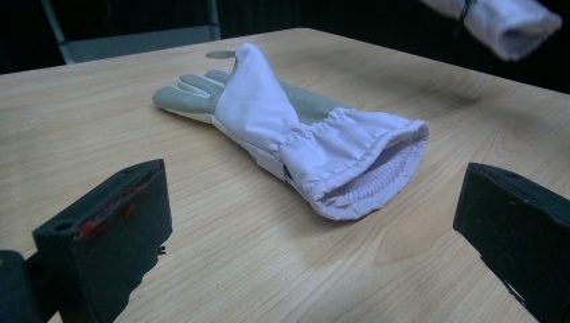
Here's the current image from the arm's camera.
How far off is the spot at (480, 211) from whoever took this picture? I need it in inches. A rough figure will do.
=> 3
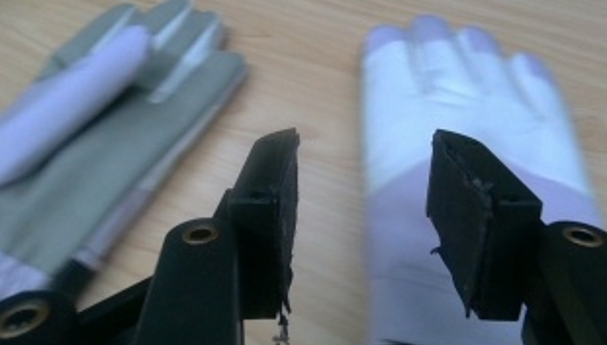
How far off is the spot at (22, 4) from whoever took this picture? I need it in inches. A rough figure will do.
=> 13
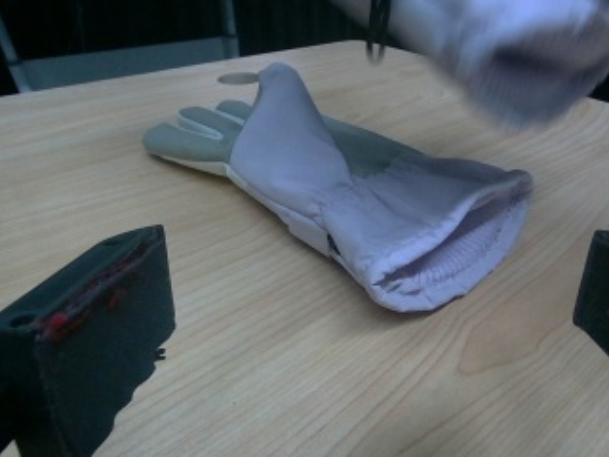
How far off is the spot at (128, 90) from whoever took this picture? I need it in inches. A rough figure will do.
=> 17
